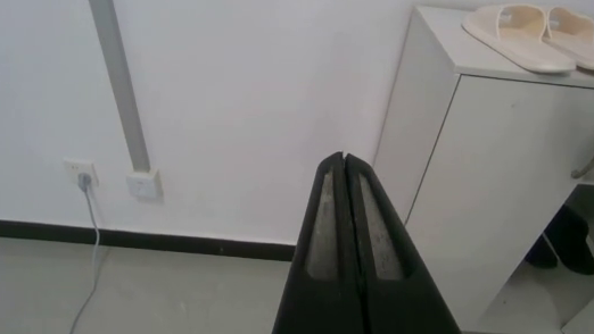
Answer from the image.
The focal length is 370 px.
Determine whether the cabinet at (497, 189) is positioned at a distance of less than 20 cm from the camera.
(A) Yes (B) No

B

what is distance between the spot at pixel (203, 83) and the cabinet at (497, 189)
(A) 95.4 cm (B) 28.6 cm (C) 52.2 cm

C

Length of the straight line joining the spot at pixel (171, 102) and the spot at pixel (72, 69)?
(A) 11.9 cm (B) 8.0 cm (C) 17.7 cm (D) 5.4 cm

C

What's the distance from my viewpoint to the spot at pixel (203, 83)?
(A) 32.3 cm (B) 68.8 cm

B

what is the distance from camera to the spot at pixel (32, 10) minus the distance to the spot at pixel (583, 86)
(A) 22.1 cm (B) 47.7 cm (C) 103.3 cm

A

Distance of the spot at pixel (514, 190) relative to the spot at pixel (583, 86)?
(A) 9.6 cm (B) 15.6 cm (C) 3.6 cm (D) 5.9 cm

B

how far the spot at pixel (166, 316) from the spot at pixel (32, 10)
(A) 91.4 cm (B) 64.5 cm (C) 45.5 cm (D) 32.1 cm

B

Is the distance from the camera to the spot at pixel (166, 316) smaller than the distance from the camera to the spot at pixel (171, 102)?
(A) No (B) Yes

A

